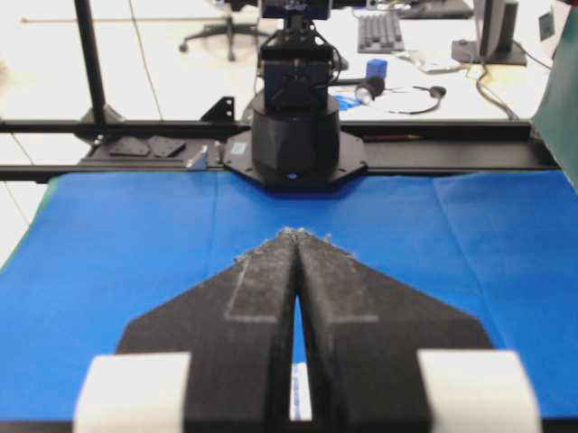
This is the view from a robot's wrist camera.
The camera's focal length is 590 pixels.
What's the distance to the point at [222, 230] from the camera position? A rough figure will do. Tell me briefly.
Depth: 0.67 m.
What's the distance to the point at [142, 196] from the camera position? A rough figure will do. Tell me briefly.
Depth: 0.74 m.
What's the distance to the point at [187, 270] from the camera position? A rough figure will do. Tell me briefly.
Depth: 0.61 m.
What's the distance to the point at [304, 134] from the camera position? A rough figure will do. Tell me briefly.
Depth: 0.70 m.
